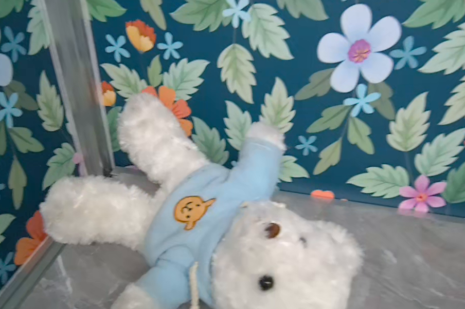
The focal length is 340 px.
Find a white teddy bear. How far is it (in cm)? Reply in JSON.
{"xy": [267, 265], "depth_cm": 26.6}
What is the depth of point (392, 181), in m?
0.474
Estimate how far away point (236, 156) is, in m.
0.499
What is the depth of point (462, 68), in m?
0.388
